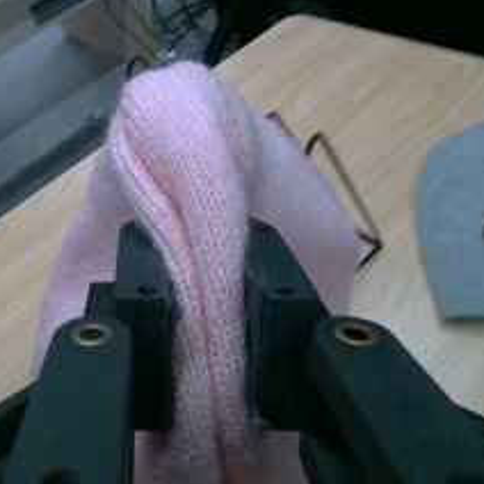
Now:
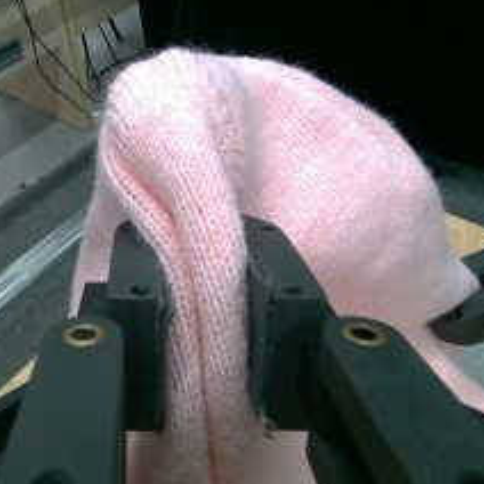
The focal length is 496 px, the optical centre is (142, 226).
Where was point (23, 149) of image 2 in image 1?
[92, 88]
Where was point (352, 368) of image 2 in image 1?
on the gripper
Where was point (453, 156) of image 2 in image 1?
out of view
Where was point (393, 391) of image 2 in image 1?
on the gripper
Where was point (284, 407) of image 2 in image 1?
on the gripper
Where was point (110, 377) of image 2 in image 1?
on the gripper
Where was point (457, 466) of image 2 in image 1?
on the gripper
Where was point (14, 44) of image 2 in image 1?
out of view
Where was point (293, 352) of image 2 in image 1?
on the gripper
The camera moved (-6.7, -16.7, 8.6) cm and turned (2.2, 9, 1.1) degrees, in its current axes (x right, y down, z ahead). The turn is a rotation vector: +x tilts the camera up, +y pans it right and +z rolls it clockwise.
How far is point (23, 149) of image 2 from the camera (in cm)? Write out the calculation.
Match in image 1: (92, 88)
Lens distortion: small
Without the rotation = (92, 88) rotated by (-2.2, -9, -1.1) degrees = (10, 106)
Disparity in y = 106 − 149 = -43 px
Pixels from centre = 106 − 226 = -120 px
Depth = (focal length × move down − pixels from centre × move ahead) ÷ disparity = (496 × (-16.7) − (-120) × 8.6) ÷ (-43) = (-8283.2 − (-1032)) ÷ (-43) = -7251.2 ÷ (-43) = 168.6 cm
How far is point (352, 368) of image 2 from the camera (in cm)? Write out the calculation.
Match in image 1: it moves with the camera, so can't triangulate
Depth by eye ≈ 6.3 cm
